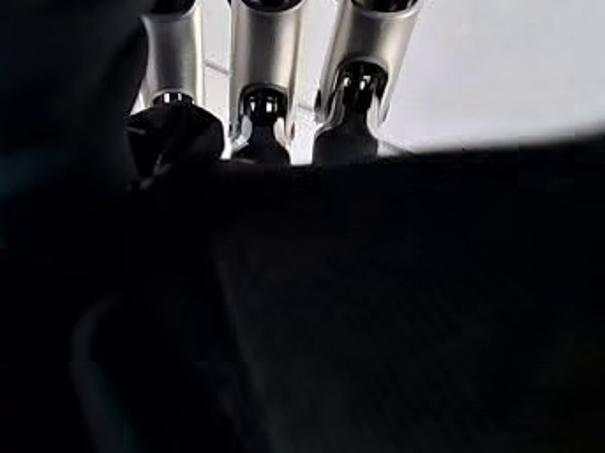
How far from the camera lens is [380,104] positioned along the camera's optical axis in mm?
150

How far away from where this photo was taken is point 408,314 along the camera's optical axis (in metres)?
0.069

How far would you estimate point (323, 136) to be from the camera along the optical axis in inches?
5.85

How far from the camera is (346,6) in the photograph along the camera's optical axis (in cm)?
13.3

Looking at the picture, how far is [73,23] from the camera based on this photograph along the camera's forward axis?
0.185 ft

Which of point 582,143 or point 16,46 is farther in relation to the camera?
point 582,143

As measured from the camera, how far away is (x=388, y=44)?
0.452 feet

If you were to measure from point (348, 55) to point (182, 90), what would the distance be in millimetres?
47

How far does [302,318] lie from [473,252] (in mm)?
23

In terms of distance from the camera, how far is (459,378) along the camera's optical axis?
0.065 metres

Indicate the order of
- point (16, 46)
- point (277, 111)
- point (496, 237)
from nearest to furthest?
1. point (16, 46)
2. point (496, 237)
3. point (277, 111)

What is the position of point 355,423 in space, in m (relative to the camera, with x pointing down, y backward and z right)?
(0.022, -0.062, 0.006)

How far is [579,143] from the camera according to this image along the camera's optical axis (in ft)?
0.280

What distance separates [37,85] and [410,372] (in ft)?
0.174

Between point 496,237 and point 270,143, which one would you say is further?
point 270,143

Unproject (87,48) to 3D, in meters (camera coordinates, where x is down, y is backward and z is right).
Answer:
(-0.020, -0.060, -0.024)

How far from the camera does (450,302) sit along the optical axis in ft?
0.230

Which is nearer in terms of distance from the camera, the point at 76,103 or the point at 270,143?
the point at 76,103

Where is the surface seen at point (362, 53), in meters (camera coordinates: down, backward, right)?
(-0.042, -0.139, 0.014)

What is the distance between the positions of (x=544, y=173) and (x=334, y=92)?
0.243ft

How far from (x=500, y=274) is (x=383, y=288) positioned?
14 mm

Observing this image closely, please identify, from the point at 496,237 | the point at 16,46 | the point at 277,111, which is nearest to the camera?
the point at 16,46
